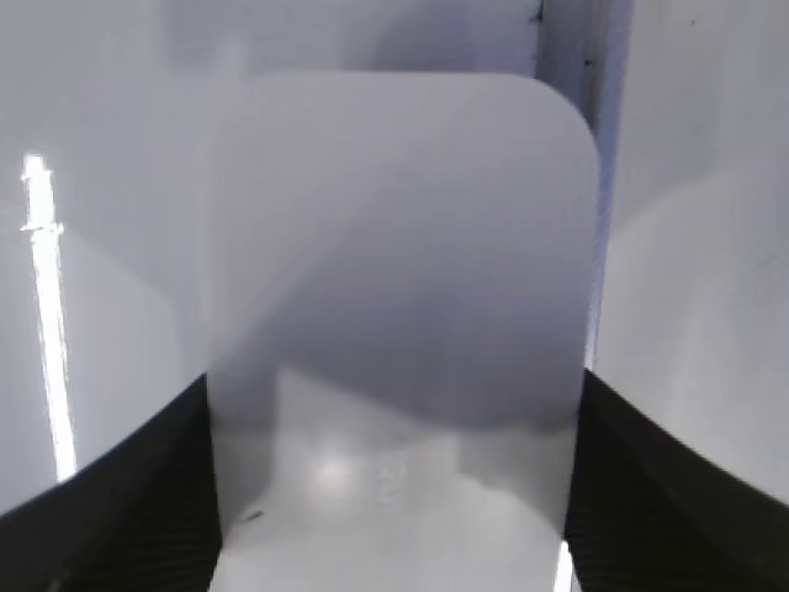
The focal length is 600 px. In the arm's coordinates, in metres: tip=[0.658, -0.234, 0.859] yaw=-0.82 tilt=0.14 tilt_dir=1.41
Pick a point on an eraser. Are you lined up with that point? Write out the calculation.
Eraser: pixel (395, 247)
Spot straight below the gripper: (391, 400)
Error right in the picture ≈ 0.001 m
Error up in the picture ≈ 0.036 m
Picture right, in the arm's axes = (cos(yaw), sin(yaw)) = (cos(-0.82), sin(-0.82)) = (0.682, -0.731)
Picture up, in the arm's axes = (-sin(yaw), cos(yaw)) = (0.731, 0.682)
Move = error right · picture right + error up · picture up = 0.001 · (0.682, -0.731) + 0.036 · (0.731, 0.682) = (0.027, 0.024) m
Goal = tip + move = (0.658, -0.234) + (0.027, 0.024) = (0.685, -0.210) m
Distance to move = √(0.027² + 0.024²) = 0.036 m
Lined up (within 0.02 m)? 0.036 ≥ 0.02, so no
